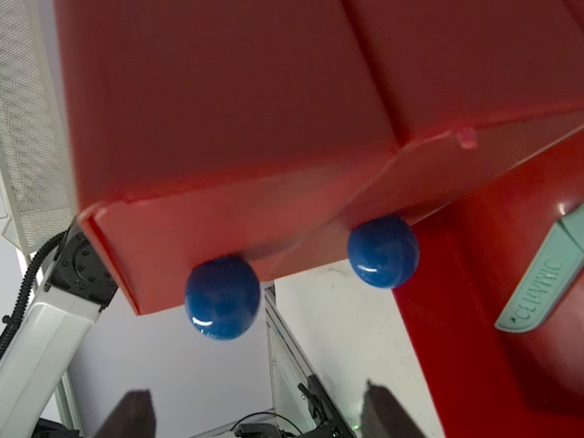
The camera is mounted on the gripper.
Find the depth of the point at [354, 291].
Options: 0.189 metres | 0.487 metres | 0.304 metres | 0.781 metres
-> 0.487 metres
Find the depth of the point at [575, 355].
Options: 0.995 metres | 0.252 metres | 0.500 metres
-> 0.252 metres
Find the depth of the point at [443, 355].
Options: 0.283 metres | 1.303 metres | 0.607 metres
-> 0.283 metres
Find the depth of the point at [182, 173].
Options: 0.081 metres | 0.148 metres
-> 0.081 metres
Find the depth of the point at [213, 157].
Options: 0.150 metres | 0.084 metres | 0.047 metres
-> 0.084 metres
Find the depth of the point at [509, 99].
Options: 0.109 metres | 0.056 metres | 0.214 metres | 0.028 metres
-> 0.109 metres
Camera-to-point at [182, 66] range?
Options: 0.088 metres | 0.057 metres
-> 0.088 metres
